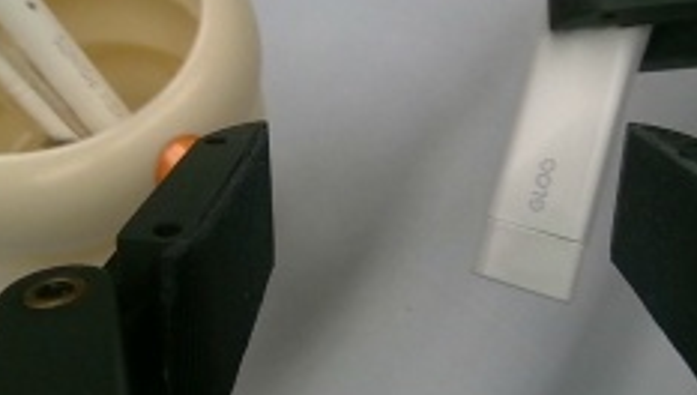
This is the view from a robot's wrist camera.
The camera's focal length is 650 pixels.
Q: How far does the spot at pixel (318, 64) lie from the point of view of this shot?
A: Around 27.7 centimeters
Q: Work out which of the spot at pixel (82, 306) and the spot at pixel (563, 309) is closer to the camera.
A: The spot at pixel (82, 306)
Q: Estimate the distance between the camera and the spot at pixel (342, 136).
A: Around 26.3 centimeters
